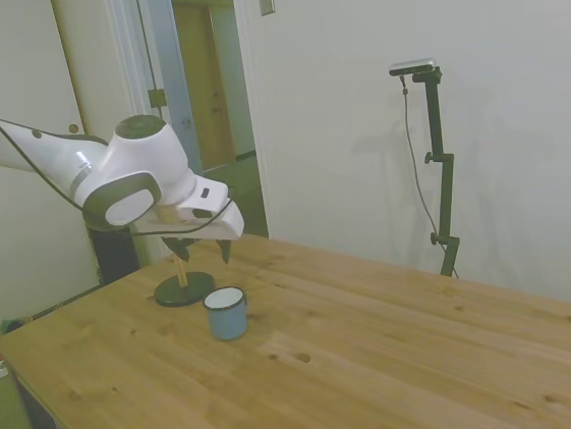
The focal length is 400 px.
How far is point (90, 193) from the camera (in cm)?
53.9
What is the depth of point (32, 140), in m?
0.555
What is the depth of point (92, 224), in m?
0.558
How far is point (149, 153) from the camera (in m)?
0.564
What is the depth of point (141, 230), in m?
0.746
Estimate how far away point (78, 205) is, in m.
0.550
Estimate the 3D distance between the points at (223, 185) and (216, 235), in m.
0.099
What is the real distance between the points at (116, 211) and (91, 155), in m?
0.102
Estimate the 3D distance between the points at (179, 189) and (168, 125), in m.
0.102
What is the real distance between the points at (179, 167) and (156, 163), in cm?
4.1
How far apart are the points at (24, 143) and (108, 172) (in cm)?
12.1
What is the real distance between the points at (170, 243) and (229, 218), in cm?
17.1
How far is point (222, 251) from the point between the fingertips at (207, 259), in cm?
7.0
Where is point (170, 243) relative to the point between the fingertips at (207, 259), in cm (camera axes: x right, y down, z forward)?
-6.3, -4.0, -4.4
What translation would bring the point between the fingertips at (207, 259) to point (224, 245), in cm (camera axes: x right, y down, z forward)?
4.6, -4.0, -6.8
